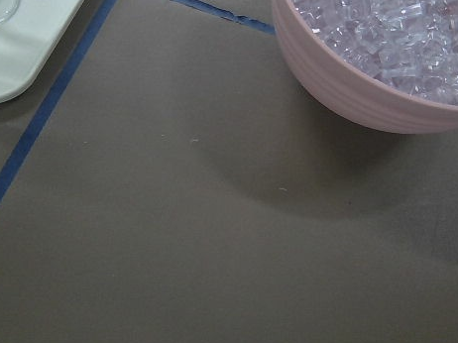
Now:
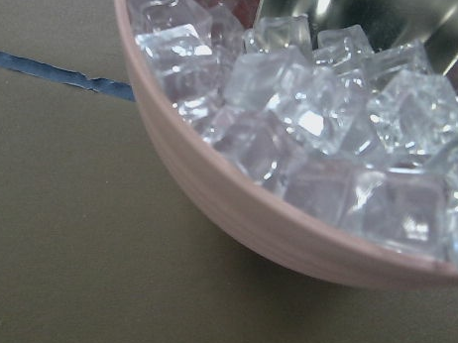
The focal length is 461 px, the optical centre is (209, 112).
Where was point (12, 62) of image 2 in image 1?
[188, 1]
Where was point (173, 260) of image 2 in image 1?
[292, 122]
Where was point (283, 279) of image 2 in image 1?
[357, 139]
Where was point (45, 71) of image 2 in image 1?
[208, 8]
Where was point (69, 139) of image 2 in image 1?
[226, 49]
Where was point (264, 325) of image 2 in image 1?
[345, 162]
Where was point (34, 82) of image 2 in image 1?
[202, 14]
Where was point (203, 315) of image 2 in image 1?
[310, 152]
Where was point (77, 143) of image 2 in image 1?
[231, 52]
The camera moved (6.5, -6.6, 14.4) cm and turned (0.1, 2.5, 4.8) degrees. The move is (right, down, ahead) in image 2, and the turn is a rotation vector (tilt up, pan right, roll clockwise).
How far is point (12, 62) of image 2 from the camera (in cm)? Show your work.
In image 1: (188, 1)
Lens distortion: small
Corrected for the turn = (188, 1) rotated by (-0.1, -2.5, -4.8) degrees = (159, 4)
Disparity in x = 159 − 12 = 147 px
Pixels from centre = 159 − 209 = -50 px
Depth = (focal length × move right − pixels from centre × move ahead) / disparity = (461 × 6.5 − (-50) × 14.4) / 147 = (2996.5 − (-720)) / 147 = 3716.5 / 147 = 25.3 cm
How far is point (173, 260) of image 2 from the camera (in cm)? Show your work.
In image 1: (292, 122)
Lens distortion: small
Corrected for the turn = (292, 122) rotated by (-0.1, -2.5, -4.8) degrees = (272, 117)
Disparity in y = 117 − 260 = -143 px
Pixels from centre = 117 − 112 = 5 px
Depth = (focal length × move down − pixels from centre × move ahead) / disparity = (461 × (-6.6) − 5 × 14.4) / (-143) = (-3042.6 − 72) / (-143) = -3114.6 / (-143) = 21.8 cm
